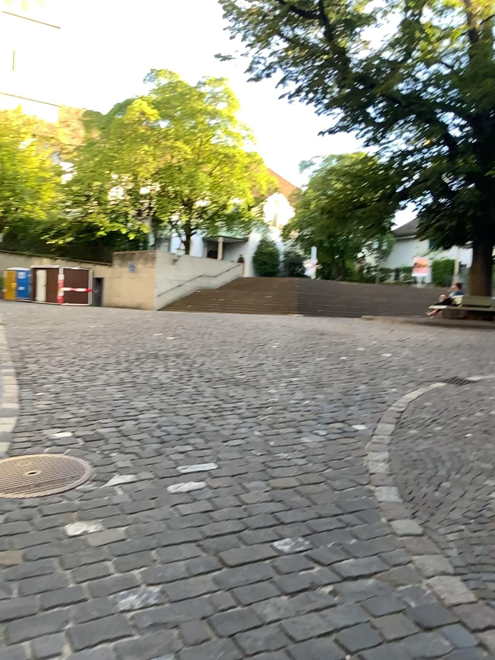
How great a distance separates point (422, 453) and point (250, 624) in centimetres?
239

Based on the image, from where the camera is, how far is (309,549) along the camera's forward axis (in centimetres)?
267

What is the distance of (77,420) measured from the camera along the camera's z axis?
14.8 ft

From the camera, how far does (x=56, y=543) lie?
2580 mm

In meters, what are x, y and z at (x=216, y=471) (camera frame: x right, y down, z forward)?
(-0.19, 0.97, 3.56)

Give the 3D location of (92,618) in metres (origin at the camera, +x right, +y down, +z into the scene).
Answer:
(-0.58, 1.11, 2.06)

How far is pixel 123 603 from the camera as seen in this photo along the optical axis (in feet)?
7.09

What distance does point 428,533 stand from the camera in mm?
2889

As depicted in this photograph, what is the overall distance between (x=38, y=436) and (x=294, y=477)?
1.96 metres

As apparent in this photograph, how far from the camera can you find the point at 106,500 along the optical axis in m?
3.06

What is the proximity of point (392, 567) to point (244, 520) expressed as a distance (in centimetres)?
78

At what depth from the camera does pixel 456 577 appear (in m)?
2.48

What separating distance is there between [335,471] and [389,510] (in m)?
0.61

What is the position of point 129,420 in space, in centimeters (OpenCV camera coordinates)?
(-98, 81, 457)

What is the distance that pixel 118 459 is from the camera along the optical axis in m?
3.70

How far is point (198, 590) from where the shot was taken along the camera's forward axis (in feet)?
7.47
